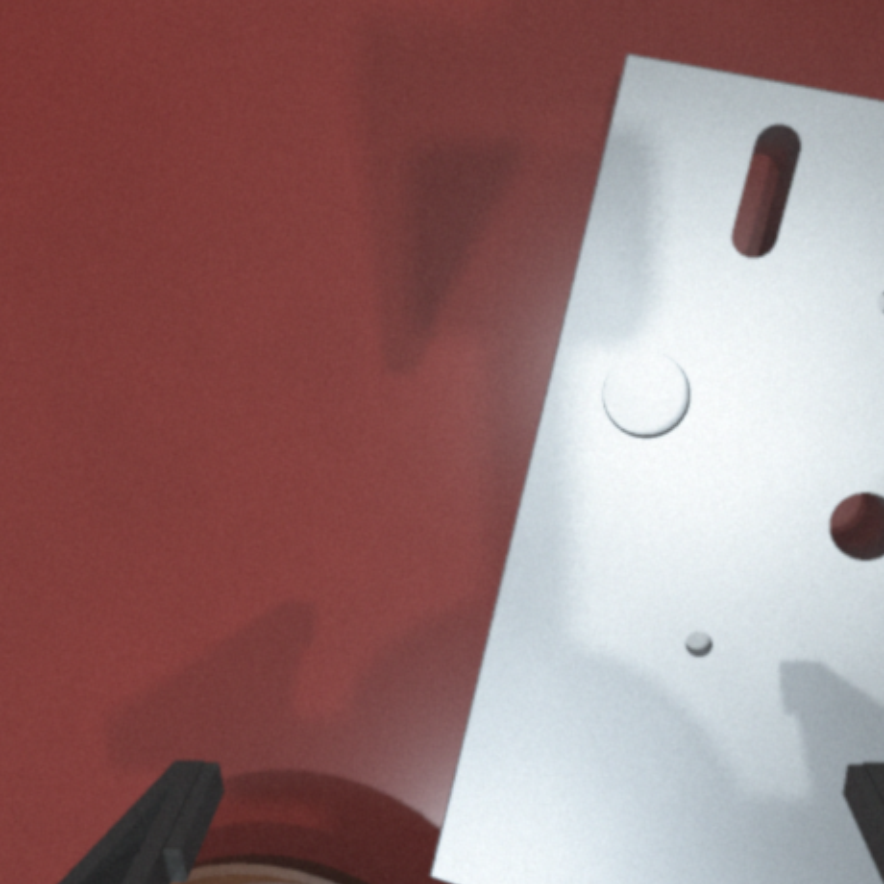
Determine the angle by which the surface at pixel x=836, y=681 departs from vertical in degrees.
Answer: 90°
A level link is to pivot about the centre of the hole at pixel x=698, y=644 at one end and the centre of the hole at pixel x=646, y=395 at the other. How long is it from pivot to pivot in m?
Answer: 0.05 m
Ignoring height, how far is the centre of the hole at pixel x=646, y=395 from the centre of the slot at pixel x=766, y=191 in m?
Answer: 0.04 m
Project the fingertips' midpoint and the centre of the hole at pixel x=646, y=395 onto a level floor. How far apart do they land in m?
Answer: 0.06 m
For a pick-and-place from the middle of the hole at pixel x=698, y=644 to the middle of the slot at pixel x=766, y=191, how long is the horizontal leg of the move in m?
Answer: 0.08 m
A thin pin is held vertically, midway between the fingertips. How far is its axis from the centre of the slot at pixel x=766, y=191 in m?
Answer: 0.10 m
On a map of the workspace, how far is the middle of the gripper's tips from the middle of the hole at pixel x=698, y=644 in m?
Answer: 0.03 m
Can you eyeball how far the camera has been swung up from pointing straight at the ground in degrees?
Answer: 14°
